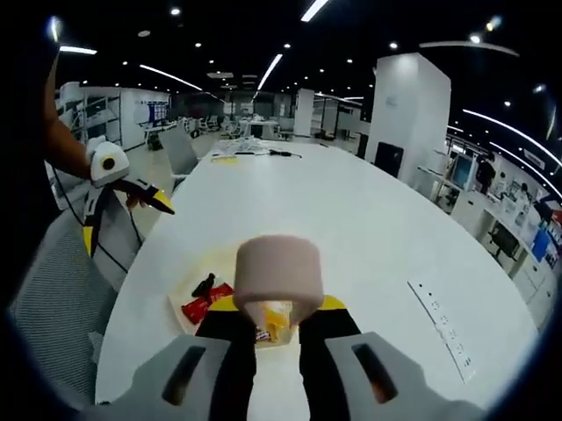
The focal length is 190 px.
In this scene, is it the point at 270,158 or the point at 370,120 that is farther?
the point at 370,120

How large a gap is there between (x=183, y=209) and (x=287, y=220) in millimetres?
303

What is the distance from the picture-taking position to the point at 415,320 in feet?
0.742

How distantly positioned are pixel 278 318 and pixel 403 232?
46.9cm

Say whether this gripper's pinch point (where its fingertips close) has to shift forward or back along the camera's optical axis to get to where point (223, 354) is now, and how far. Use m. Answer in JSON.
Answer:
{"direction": "back", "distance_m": 0.080}

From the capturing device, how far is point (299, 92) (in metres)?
5.374

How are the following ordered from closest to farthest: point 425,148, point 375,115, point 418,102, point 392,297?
1. point 392,297
2. point 418,102
3. point 425,148
4. point 375,115

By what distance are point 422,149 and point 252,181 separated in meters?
2.832

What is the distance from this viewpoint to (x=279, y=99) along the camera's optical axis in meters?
5.675

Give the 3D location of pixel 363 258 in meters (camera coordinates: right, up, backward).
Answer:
(0.190, -0.103, -0.379)

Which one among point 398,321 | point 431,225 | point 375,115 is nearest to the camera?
point 398,321

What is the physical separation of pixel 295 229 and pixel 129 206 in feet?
1.300

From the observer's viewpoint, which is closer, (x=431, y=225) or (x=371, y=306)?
(x=371, y=306)

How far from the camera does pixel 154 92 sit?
184.57 inches

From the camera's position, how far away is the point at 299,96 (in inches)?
215.03

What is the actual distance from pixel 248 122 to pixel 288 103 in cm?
179.5

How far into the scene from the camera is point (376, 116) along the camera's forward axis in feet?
8.686

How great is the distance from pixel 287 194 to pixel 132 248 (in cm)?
50.3

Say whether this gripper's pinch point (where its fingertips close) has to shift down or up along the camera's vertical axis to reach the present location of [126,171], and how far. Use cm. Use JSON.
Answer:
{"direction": "up", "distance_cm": 13.3}

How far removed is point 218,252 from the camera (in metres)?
0.329

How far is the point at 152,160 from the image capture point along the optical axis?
4.085 meters

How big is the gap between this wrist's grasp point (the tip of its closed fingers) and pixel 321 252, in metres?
0.278

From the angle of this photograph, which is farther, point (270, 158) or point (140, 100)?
point (140, 100)

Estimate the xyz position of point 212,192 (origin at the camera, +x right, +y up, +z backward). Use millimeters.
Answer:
(-225, 68, -597)

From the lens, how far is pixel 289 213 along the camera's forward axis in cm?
52.0

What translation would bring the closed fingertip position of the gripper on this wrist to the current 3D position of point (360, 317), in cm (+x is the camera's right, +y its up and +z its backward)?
(12.3, -11.8, -12.1)

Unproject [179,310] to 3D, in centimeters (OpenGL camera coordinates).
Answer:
(-14.4, -14.3, -21.5)
